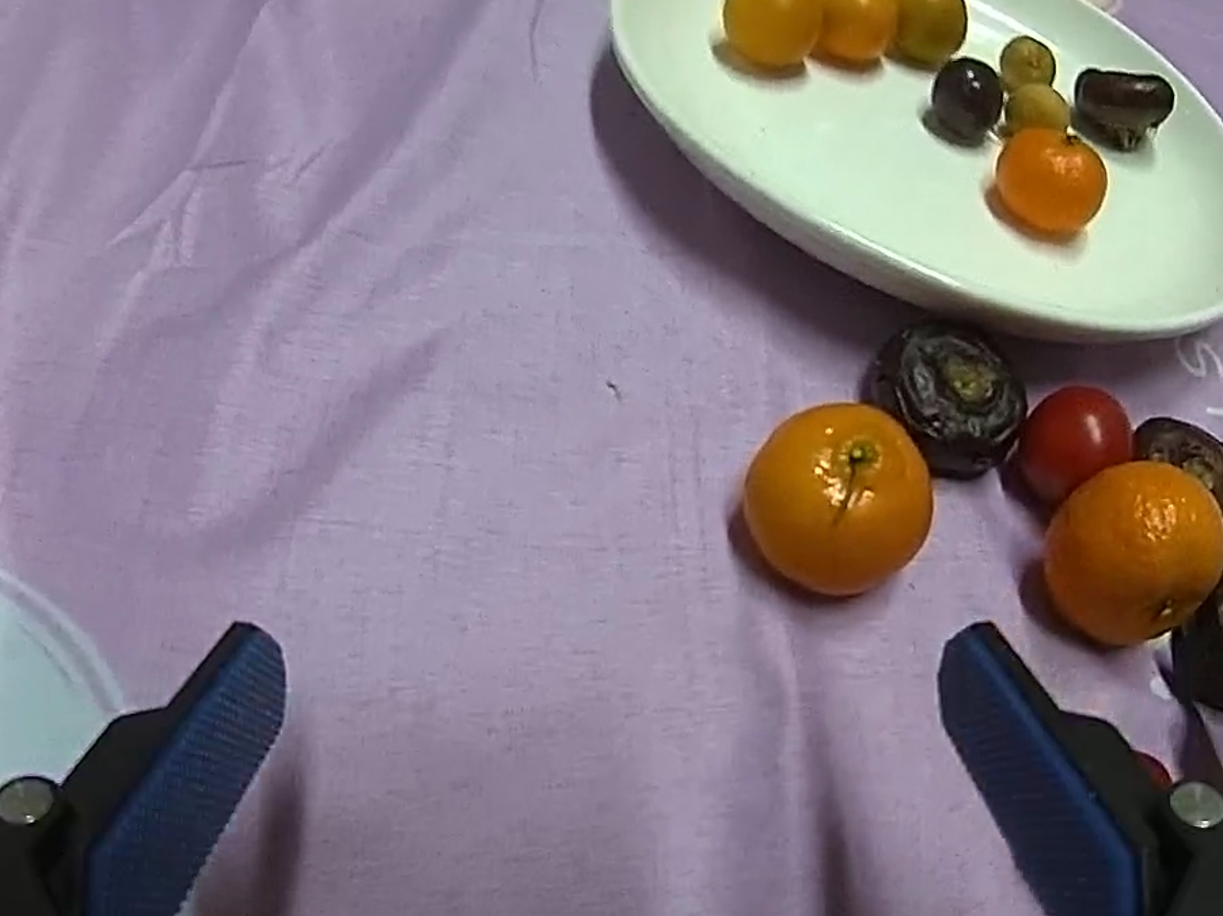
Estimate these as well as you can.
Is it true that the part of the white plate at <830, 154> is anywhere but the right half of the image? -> No
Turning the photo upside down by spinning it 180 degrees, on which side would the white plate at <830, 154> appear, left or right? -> Left
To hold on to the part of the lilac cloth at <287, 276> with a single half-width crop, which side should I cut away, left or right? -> Right
